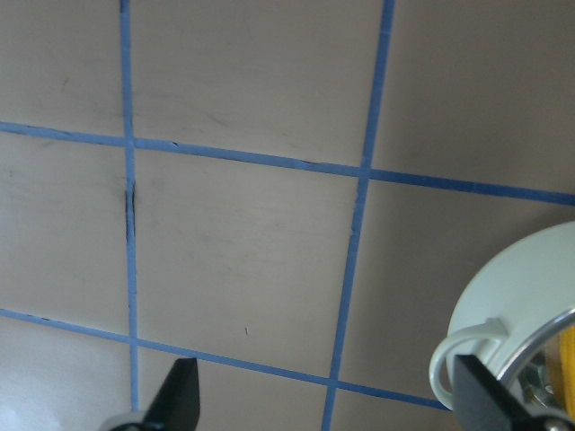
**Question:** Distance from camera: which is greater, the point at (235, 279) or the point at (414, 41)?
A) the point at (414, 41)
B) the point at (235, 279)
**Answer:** B

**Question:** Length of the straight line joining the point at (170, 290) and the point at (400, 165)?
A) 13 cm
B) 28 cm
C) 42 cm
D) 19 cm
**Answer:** B

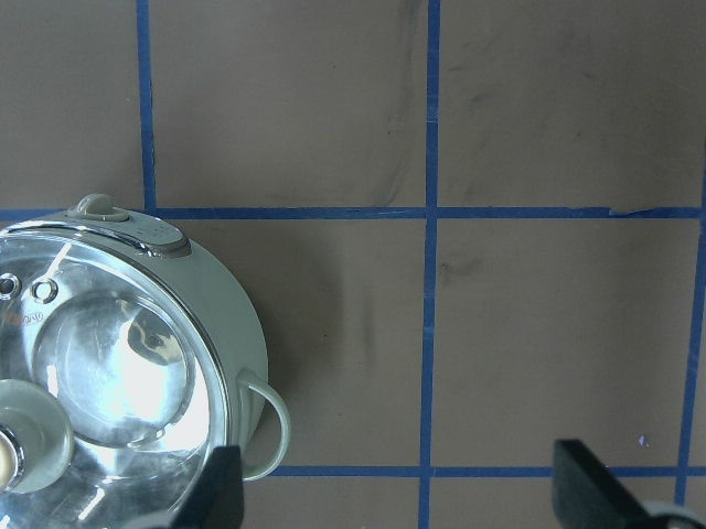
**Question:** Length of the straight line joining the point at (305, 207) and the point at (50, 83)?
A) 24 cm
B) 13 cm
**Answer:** A

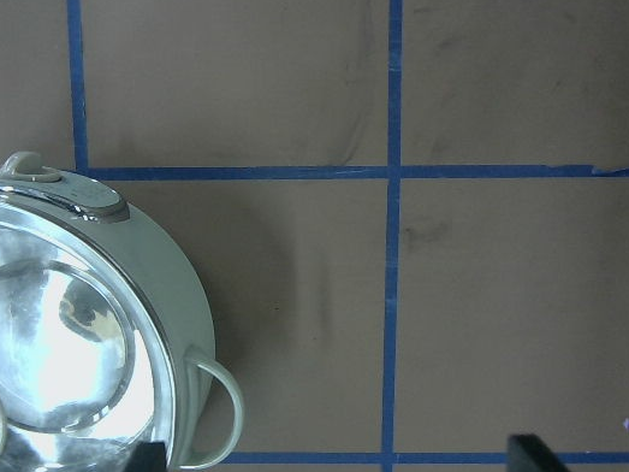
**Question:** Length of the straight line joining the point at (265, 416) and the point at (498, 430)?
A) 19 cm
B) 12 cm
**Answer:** A

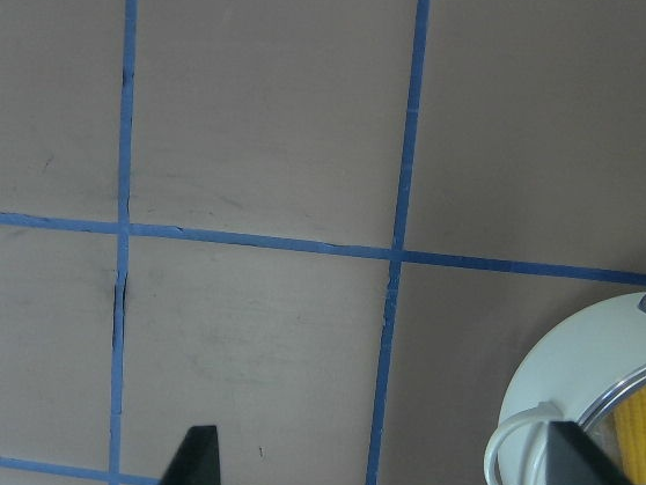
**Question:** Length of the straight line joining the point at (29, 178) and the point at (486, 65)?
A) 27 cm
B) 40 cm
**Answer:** B

